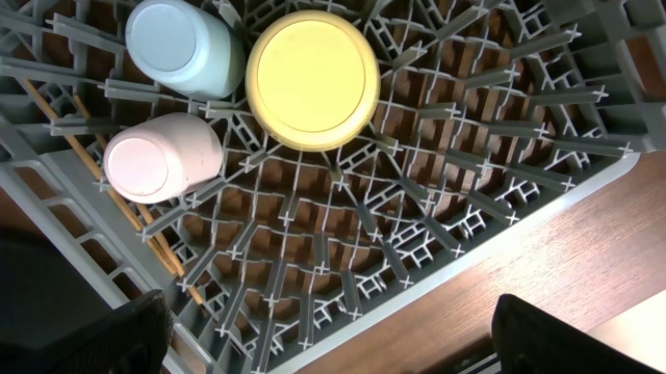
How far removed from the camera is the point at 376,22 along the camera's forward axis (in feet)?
1.06

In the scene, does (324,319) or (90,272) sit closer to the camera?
(90,272)

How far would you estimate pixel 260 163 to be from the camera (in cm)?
33.9

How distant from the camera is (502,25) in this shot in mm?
334

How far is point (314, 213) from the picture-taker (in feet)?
1.22

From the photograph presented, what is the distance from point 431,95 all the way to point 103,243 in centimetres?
34.3

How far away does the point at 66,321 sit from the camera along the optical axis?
388 millimetres

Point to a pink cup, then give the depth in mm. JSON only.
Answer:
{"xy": [161, 156], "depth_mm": 246}

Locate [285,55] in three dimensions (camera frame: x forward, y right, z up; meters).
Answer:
(0.251, -0.033, 0.097)

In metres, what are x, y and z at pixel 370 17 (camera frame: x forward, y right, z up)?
(0.313, 0.038, 0.157)

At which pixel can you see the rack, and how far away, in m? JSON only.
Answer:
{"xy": [417, 239], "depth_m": 0.369}

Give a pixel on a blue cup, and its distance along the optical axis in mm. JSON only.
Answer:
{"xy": [183, 47], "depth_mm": 232}

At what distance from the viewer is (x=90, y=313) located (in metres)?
0.39

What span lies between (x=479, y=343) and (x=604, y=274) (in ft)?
0.56

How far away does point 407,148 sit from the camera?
13.31 inches

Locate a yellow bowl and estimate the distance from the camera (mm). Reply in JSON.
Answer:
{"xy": [311, 77], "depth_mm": 254}

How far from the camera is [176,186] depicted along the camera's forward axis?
257mm

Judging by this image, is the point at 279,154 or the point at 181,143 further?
the point at 279,154

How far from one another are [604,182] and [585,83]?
0.338 ft

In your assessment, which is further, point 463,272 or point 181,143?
point 463,272

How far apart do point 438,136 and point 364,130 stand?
8.1 centimetres
